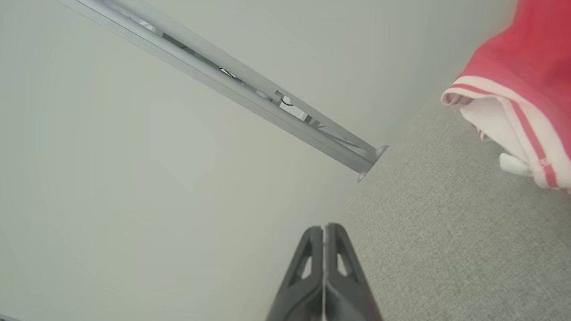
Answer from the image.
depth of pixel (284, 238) 81.7 centimeters
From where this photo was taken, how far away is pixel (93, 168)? 72.1 centimeters
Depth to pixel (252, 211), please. 78.1 centimeters
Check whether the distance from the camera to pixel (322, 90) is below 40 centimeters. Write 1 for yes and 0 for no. 0
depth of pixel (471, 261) 19.1 centimeters
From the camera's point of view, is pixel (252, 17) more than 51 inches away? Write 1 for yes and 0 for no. 0
